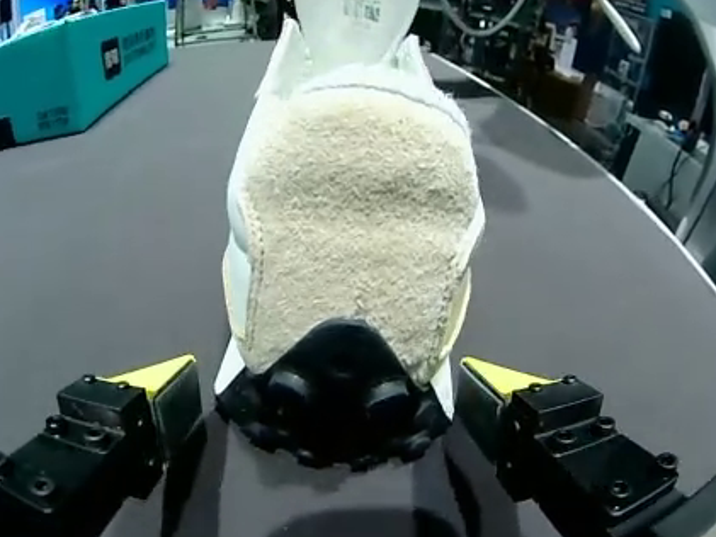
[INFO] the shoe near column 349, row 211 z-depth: 7.9 cm
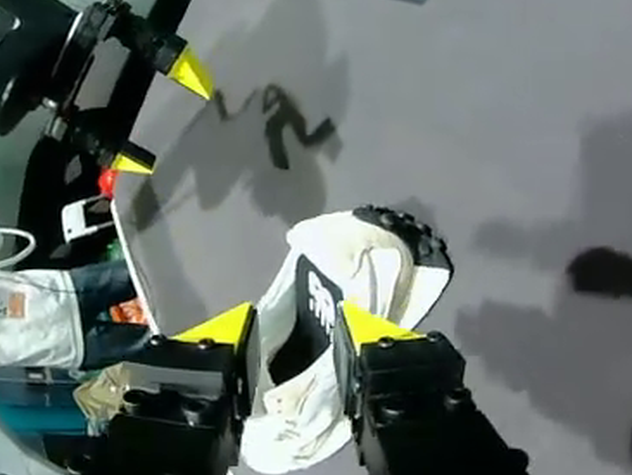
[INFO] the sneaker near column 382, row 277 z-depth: 22.2 cm
